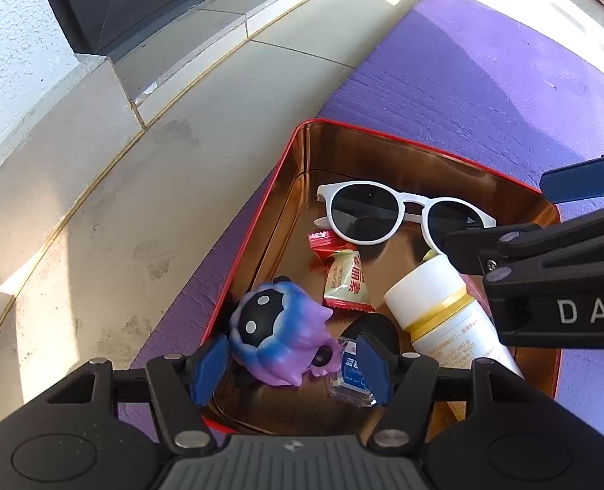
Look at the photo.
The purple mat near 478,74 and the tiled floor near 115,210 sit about 0.417 metres from each other.
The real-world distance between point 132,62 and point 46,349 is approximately 0.312 metres.
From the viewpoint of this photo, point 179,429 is 0.061 metres away.
